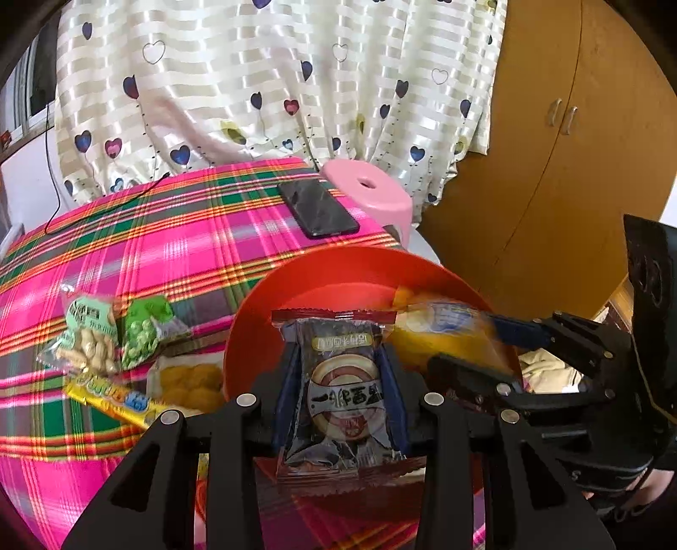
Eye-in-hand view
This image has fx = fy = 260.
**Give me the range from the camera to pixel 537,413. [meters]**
~0.078 m

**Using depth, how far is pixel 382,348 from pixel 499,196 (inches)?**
~34.3 in

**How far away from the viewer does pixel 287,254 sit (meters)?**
~0.293 m

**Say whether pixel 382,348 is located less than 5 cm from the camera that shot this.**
no

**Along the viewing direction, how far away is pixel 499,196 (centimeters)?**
~71.7 cm

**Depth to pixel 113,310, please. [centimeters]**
~19.4 cm

